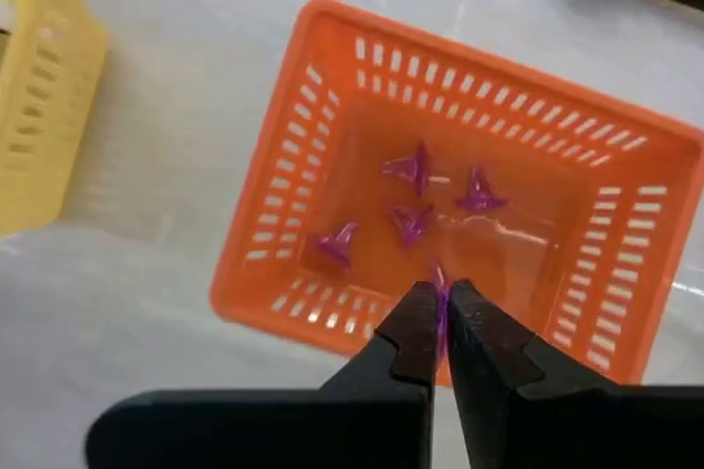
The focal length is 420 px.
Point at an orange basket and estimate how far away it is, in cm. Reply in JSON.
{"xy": [647, 248], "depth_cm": 16.0}
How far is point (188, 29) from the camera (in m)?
0.19
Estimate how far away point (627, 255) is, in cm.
16.9
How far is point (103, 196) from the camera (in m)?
0.19
